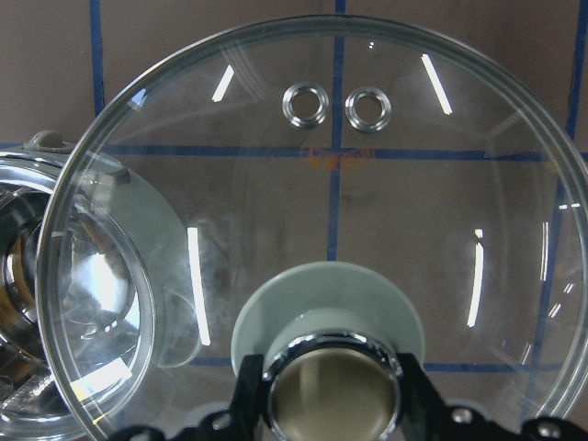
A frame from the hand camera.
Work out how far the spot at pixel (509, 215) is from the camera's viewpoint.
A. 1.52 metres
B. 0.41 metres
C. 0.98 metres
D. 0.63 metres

B

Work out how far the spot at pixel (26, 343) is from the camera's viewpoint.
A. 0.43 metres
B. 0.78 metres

A

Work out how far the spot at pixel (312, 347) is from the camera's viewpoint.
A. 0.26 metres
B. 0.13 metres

B

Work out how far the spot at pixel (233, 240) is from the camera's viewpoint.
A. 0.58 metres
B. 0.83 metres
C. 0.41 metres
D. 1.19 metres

C

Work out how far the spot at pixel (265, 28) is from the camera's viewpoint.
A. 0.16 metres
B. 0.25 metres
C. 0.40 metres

A

